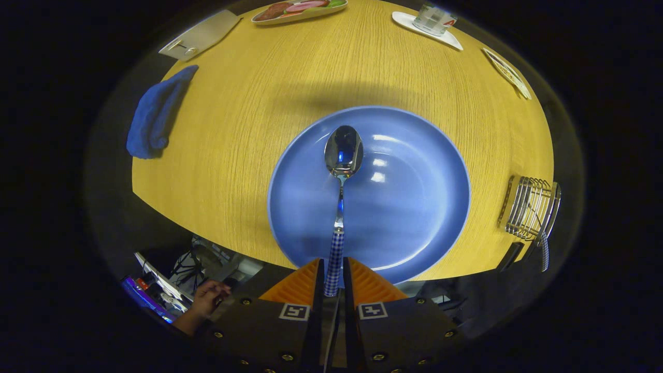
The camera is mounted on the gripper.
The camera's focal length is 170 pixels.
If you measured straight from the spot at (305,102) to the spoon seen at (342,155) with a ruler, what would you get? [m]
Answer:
0.092 m
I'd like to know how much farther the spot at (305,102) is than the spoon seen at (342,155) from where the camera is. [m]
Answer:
0.026 m
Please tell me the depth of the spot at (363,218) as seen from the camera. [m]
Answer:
0.171 m
